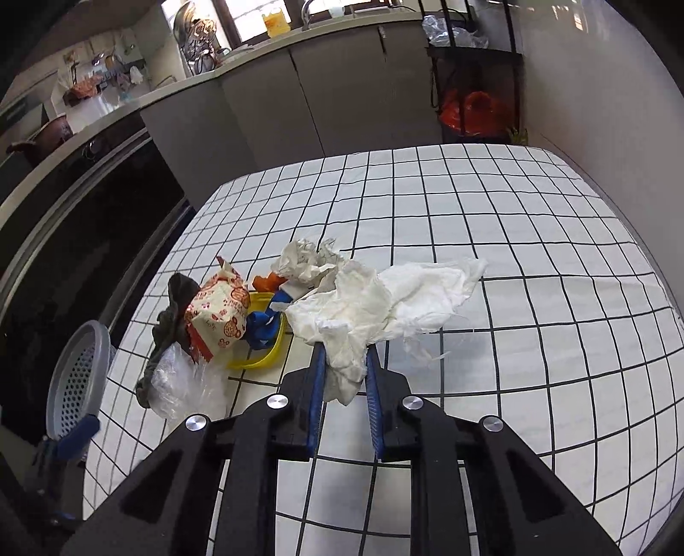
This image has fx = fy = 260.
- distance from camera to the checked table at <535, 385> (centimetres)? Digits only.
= 13.5
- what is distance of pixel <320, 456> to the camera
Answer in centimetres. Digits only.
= 14.6
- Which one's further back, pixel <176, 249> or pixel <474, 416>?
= pixel <176, 249>
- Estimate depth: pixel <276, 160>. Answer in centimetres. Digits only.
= 113.6
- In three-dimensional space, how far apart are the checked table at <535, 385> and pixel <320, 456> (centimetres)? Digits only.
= 15.1
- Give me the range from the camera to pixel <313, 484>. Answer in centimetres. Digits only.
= 13.4
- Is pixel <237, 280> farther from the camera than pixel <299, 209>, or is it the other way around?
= pixel <299, 209>
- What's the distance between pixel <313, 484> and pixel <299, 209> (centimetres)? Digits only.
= 31.4
